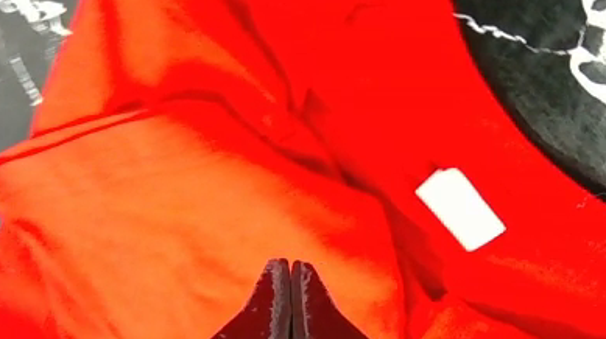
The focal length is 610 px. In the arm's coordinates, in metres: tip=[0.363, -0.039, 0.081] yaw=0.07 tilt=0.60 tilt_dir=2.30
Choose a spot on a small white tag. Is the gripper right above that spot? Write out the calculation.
Small white tag: at (449, 193)
Spot straight below the gripper: (364, 187)
Offset right in the image ≈ 0.027 m
Offset up in the image ≈ 0.002 m
Image right, in the arm's axes = (cos(yaw), sin(yaw)) = (cos(0.07), sin(0.07)) = (0.998, 0.070)
Image up, in the arm's axes = (-sin(yaw), cos(yaw)) = (-0.070, 0.998)
Move = offset right × image right + offset up × image up = 0.027 × (0.998, 0.070) + 0.002 × (-0.070, 0.998) = (0.027, 0.004) m
Goal = tip + move = (0.363, -0.039) + (0.027, 0.004) = (0.390, -0.035) m
Distance to move = √(0.027² + 0.004²) = 0.027 m
Lined up (within 0.02 m)? 0.027 ≥ 0.02, so no
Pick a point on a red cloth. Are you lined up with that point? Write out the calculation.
Red cloth: at (265, 76)
Spot straight below the gripper: (364, 187)
Offset right in the image ≈ -0.032 m
Offset up in the image ≈ 0.035 m
Image right, in the arm's axes = (cos(yaw), sin(yaw)) = (cos(0.07), sin(0.07)) = (0.998, 0.070)
Image up, in the arm's axes = (-sin(yaw), cos(yaw)) = (-0.070, 0.998)
Move = offset right × image right + offset up × image up = -0.032 × (0.998, 0.070) + 0.035 × (-0.070, 0.998) = (-0.034, 0.033) m
Goal = tip + move = (0.363, -0.039) + (-0.034, 0.033) = (0.329, -0.006) m
Distance to move = √((-0.034)² + 0.033²) = 0.047 m
Lined up (within 0.02 m)? 0.047 ≥ 0.02, so no
